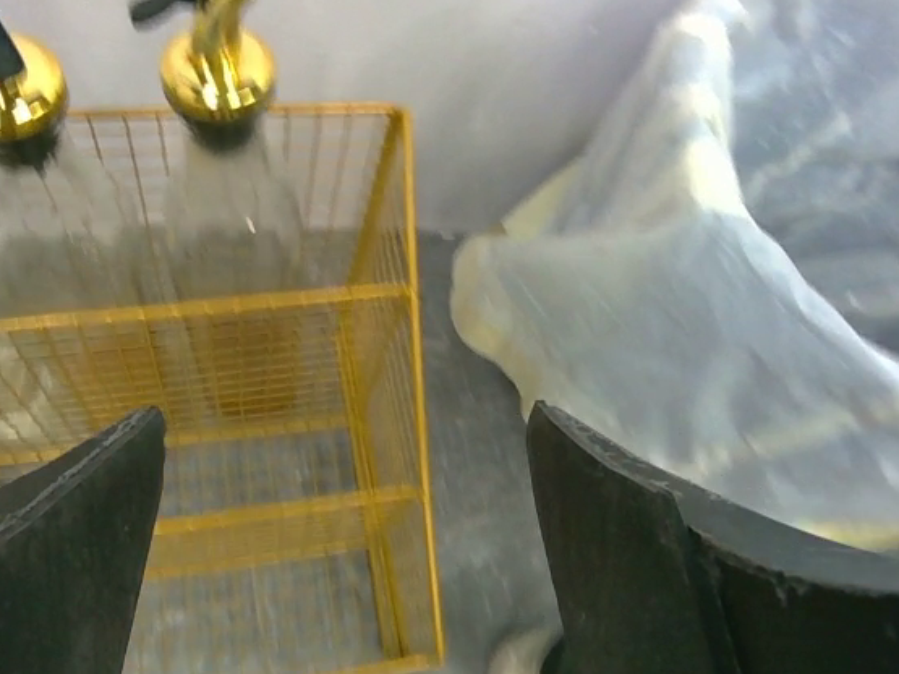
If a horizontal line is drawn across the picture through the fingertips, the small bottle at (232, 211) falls above it.
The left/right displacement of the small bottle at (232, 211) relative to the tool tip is 4.2 cm to the left.
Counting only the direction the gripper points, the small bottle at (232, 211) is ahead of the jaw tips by 11.6 cm.
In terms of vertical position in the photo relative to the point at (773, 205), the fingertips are further down.
